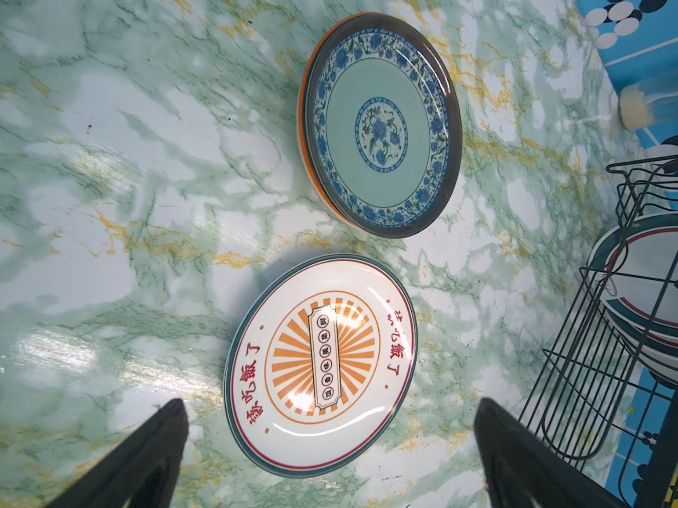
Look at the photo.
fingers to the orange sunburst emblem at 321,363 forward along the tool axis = 12.8 cm
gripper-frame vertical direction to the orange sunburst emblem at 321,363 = down
